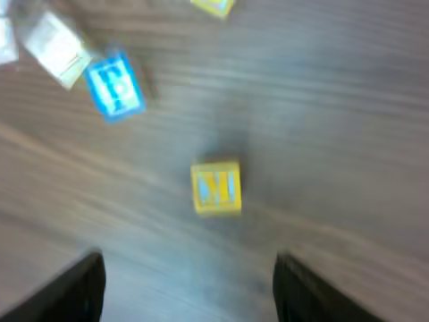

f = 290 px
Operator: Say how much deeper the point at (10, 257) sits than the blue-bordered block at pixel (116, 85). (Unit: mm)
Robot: 59
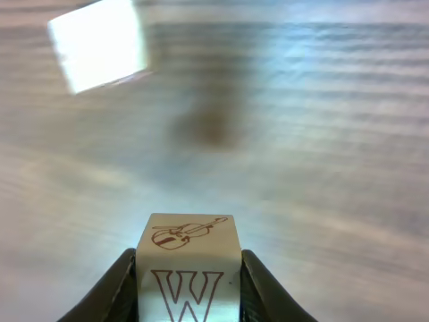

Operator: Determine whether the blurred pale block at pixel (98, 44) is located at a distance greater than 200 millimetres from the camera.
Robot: no
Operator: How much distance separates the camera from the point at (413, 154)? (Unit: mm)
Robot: 150
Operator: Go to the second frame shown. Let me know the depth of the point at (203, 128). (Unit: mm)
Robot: 149
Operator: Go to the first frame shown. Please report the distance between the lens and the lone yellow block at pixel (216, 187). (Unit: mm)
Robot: 193
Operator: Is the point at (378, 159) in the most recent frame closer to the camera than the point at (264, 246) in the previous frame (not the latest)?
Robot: yes
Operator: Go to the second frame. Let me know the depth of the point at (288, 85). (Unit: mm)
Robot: 142
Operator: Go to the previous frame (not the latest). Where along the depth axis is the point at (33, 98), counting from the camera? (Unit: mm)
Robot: 229
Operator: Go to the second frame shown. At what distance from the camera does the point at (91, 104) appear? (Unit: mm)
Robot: 148
